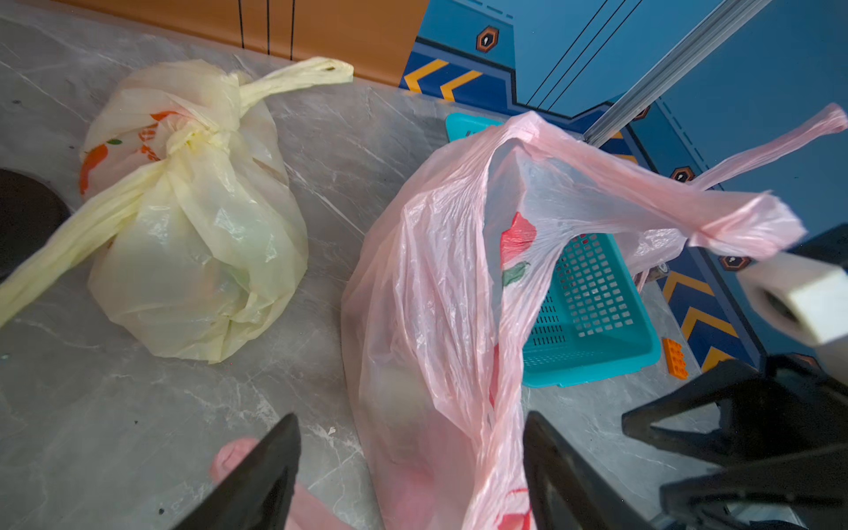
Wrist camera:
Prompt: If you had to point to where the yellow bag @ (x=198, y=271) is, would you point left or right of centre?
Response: left

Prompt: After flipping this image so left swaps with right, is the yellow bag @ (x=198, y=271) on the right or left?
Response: right

